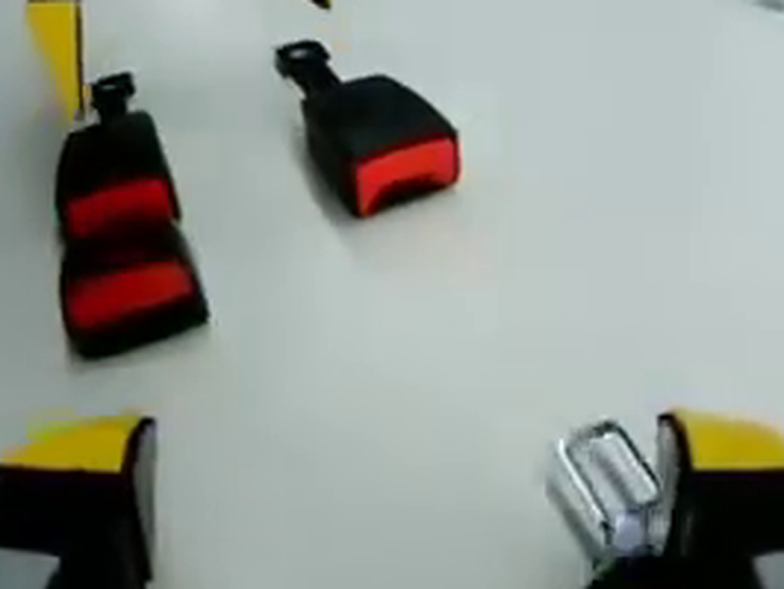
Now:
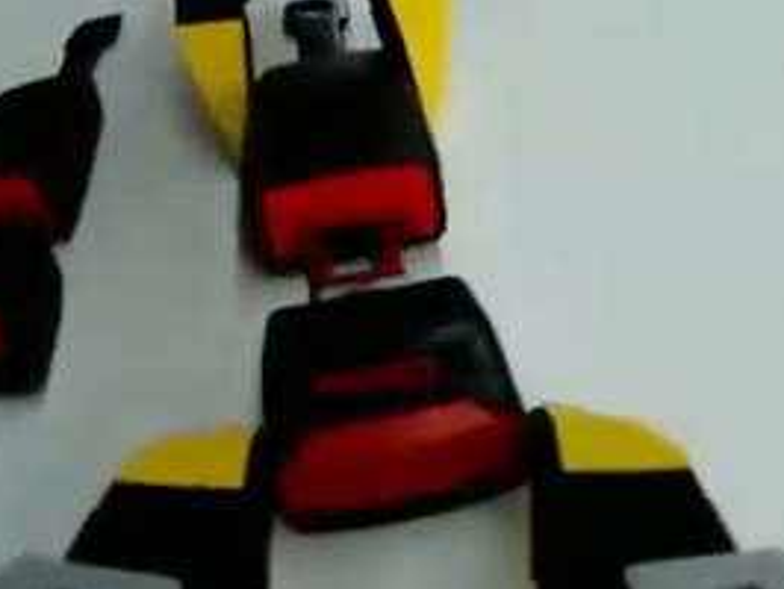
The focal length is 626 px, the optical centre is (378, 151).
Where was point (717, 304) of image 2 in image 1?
[630, 194]
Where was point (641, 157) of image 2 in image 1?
[558, 122]
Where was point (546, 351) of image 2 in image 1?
[538, 232]
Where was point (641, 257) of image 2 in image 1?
[576, 176]
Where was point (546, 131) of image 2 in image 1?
[493, 114]
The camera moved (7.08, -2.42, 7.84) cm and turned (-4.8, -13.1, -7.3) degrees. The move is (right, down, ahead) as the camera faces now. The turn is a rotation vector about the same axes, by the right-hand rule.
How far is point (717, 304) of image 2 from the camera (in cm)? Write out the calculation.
Match in image 1: (630, 194)
Lens distortion: too large to triangulate
Depth ≈ 14.2 cm
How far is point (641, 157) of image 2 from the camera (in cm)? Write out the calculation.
Match in image 1: (558, 122)
Lens distortion: too large to triangulate
Depth ≈ 18.6 cm
